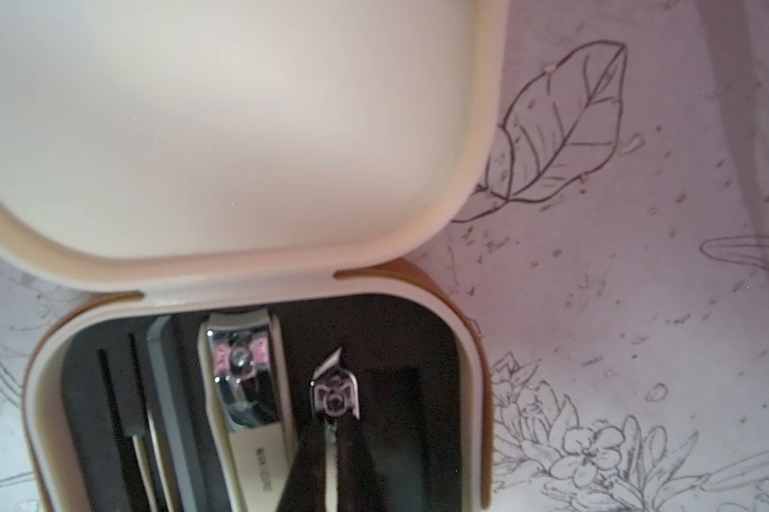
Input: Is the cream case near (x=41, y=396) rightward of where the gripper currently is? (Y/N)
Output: N
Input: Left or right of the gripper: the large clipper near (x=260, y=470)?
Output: left
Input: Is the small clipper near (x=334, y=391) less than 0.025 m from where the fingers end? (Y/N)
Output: Y
